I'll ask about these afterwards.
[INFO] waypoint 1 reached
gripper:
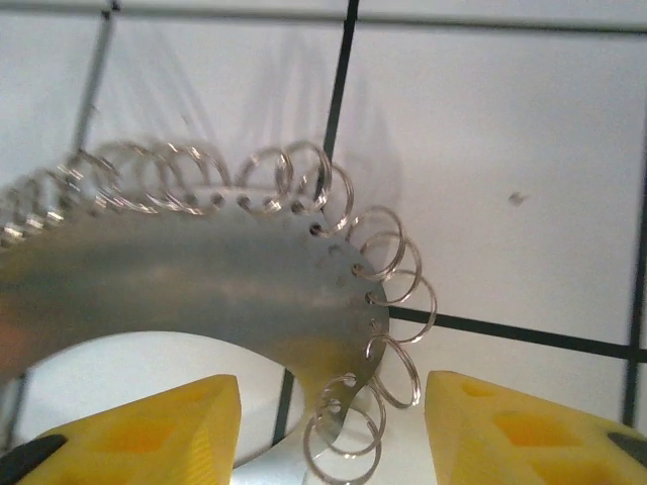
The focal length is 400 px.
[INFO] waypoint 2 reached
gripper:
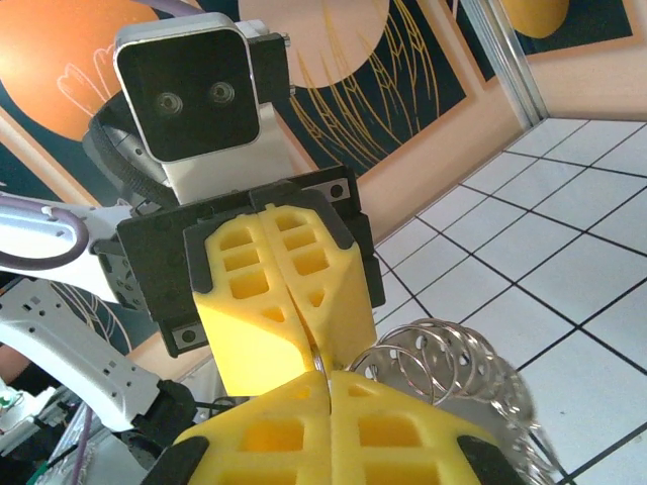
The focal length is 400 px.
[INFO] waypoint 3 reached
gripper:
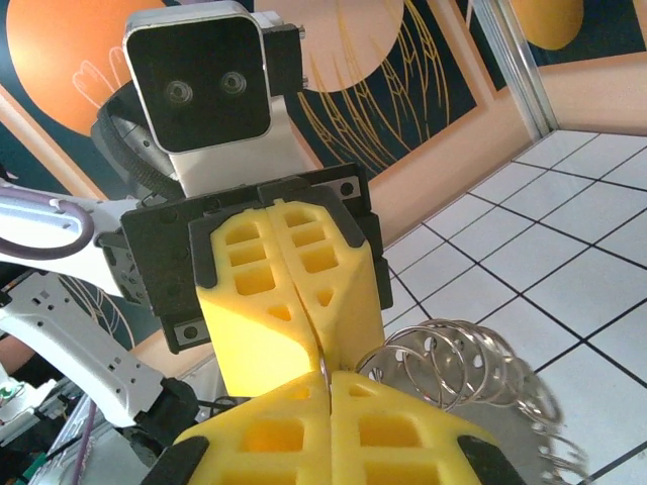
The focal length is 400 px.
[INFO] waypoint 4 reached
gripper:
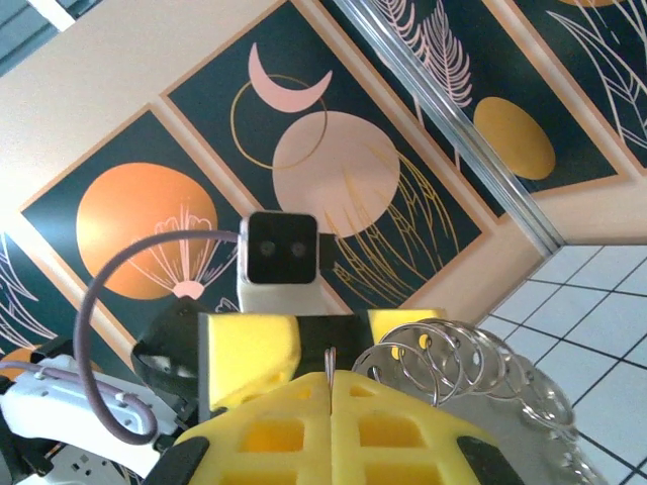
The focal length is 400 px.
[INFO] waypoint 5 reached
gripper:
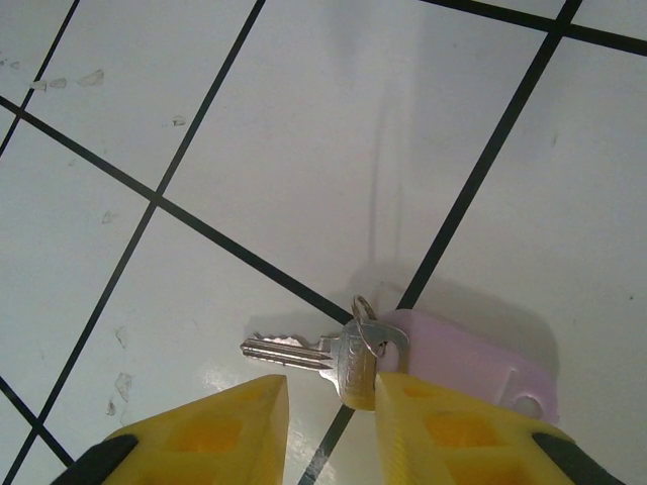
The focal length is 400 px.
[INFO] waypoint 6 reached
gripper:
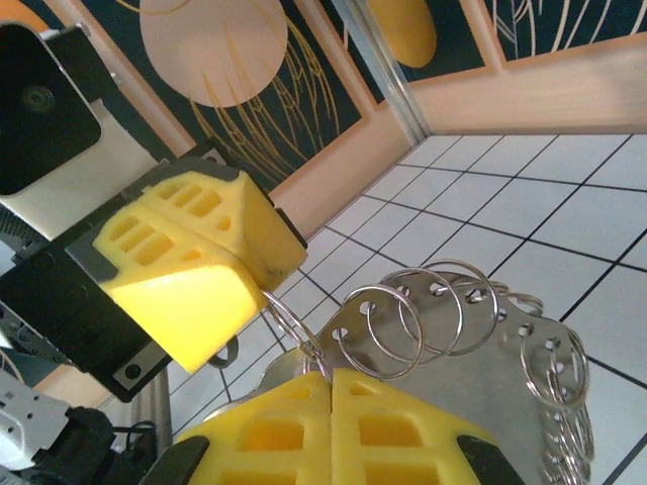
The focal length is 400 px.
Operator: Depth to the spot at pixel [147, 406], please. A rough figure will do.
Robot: 659 mm
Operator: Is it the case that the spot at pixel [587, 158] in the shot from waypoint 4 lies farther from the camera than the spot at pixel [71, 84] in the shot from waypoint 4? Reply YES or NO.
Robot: NO
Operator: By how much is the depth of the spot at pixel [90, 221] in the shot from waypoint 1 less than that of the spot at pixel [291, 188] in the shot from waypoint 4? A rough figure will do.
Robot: 638 mm
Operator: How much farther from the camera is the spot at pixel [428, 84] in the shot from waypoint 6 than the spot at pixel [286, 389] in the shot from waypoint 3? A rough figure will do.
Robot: 696 mm
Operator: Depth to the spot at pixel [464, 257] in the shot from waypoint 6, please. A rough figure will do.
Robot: 499 mm
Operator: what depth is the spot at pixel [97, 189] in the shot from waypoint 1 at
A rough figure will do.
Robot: 151 mm
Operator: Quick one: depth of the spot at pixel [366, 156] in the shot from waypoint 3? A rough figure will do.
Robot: 757 mm
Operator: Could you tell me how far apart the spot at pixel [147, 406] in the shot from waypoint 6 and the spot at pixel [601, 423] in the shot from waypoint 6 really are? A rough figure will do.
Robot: 633 mm
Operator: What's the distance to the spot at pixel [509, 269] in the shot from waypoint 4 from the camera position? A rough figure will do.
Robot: 818 mm
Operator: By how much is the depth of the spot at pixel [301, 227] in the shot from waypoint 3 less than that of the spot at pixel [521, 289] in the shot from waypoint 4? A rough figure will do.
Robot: 620 mm
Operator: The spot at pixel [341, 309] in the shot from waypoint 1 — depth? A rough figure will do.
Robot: 128 mm
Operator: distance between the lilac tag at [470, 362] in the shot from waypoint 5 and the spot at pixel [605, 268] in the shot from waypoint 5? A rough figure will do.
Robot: 40 mm
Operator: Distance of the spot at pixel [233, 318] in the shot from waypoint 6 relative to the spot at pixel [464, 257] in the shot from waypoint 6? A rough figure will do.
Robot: 448 mm
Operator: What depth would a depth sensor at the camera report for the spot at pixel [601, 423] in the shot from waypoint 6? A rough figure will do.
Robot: 281 mm
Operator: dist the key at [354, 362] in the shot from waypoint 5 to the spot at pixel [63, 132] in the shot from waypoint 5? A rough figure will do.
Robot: 162 mm
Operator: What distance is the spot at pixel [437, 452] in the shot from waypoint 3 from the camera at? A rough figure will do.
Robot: 59 mm
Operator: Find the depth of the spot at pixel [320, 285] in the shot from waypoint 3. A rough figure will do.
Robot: 104 mm
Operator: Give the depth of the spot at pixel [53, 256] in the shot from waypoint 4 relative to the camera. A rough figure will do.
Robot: 744 mm
